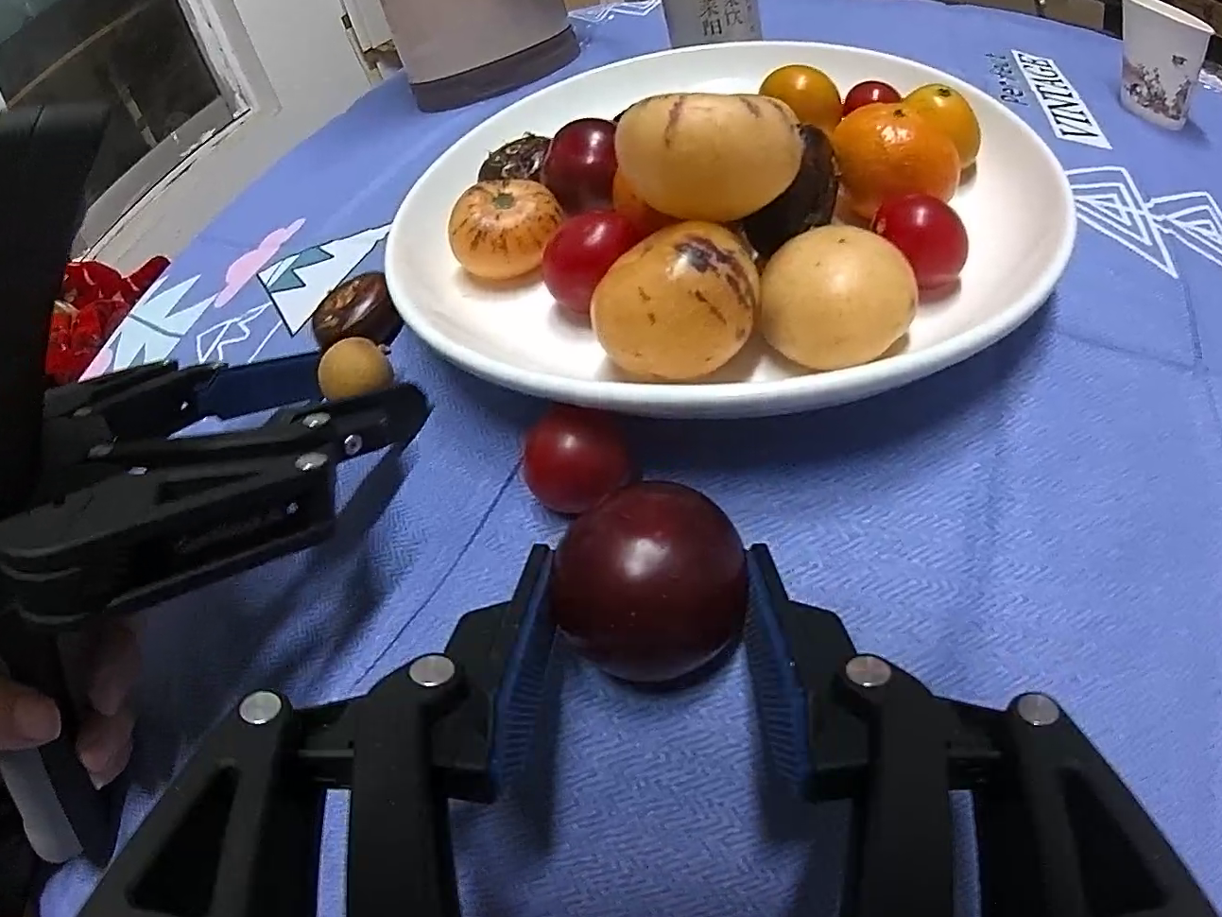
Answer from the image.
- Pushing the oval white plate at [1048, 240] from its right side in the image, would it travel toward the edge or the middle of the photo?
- The middle
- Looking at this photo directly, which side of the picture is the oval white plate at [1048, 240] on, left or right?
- Right
